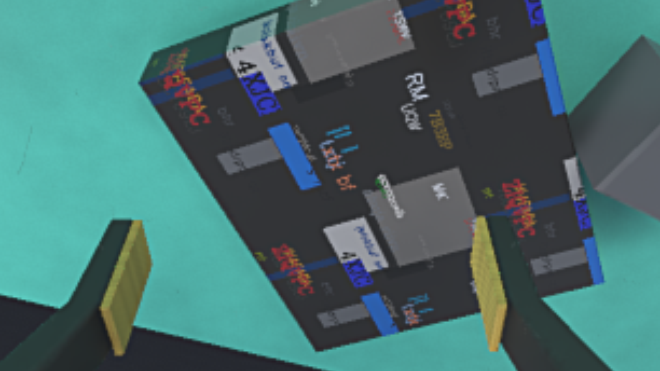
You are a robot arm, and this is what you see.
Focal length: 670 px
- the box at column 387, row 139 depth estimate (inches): 8.3
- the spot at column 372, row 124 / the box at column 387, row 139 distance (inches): 0.3
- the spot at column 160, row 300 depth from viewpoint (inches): 11.6
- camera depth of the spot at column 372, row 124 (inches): 8.2
